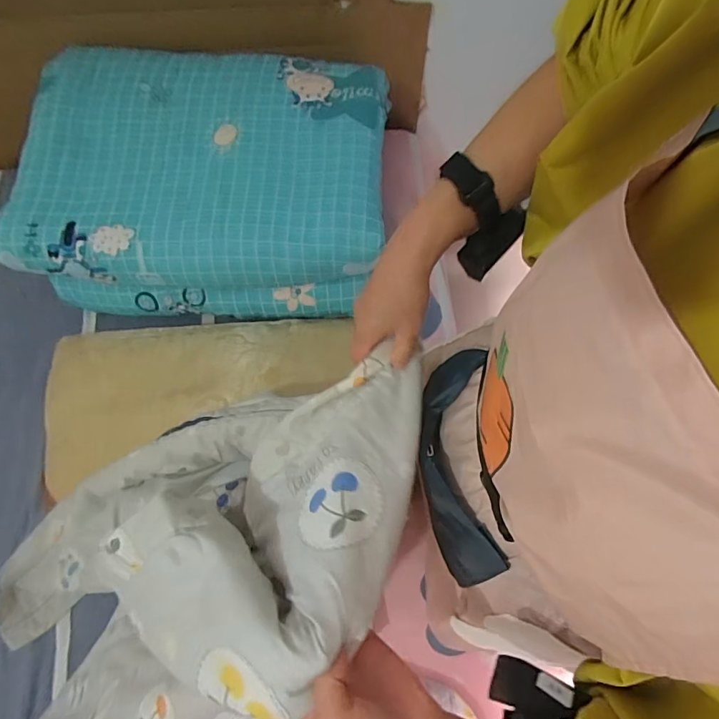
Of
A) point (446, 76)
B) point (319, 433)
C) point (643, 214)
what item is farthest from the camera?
point (446, 76)

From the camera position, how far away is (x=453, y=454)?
415 millimetres

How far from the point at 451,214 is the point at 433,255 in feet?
0.11

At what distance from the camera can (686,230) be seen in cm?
17.0

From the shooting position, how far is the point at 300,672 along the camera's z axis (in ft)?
0.90

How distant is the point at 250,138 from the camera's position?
820 millimetres

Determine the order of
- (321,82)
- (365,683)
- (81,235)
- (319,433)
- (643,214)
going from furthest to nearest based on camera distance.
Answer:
(321,82) → (81,235) → (319,433) → (365,683) → (643,214)

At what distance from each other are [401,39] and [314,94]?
1.092ft

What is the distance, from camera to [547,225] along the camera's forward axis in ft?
1.20

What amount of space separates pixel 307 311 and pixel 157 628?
60.4 cm

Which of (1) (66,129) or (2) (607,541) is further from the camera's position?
(1) (66,129)

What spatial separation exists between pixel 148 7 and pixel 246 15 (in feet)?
0.53

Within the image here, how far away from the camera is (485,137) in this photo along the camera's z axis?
373 mm

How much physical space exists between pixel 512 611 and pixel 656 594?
0.23 m

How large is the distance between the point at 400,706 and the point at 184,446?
42.3 centimetres

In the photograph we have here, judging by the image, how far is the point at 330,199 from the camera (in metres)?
0.78

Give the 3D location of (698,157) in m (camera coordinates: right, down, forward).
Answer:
(0.130, -0.077, 0.174)

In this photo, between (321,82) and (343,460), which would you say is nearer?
(343,460)

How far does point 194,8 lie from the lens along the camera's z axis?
85.6 centimetres

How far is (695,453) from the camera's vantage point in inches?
6.20

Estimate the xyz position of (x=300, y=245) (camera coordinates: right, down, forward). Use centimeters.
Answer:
(-9.3, -18.1, 76.0)

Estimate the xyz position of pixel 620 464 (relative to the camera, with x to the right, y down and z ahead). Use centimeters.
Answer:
(11.2, 4.5, 18.9)
